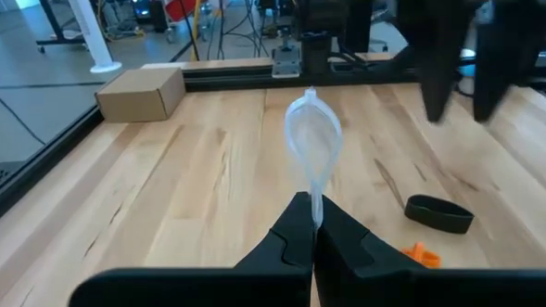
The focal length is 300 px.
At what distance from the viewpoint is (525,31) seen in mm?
178

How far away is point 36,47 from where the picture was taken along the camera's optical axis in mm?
3856

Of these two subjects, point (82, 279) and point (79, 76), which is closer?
point (82, 279)

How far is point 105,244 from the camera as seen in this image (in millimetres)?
290

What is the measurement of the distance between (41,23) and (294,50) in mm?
5269

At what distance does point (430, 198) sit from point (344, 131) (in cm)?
16.8

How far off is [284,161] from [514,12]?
25.5 cm

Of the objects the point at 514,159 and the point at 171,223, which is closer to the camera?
the point at 171,223

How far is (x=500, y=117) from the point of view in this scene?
42.3cm

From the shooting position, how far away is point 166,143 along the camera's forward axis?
1.413 feet

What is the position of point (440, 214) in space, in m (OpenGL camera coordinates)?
(0.152, -0.055, -0.264)

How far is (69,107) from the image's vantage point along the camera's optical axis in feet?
7.750

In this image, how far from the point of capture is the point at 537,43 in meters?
0.177

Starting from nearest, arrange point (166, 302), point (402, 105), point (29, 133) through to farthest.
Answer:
point (166, 302) → point (402, 105) → point (29, 133)

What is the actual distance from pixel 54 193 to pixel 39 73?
11.573 ft

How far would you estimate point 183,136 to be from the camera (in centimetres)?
44.2

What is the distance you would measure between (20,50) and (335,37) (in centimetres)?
468.8

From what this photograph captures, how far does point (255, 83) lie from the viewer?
560 mm

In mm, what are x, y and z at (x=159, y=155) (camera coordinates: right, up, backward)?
(-151, -3, -407)

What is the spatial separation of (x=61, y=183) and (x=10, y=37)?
540.4 centimetres

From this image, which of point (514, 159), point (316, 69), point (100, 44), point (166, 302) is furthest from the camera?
point (100, 44)

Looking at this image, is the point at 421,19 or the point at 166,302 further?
the point at 421,19

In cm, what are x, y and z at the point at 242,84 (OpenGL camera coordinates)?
(-5.6, 12.7, -56.3)
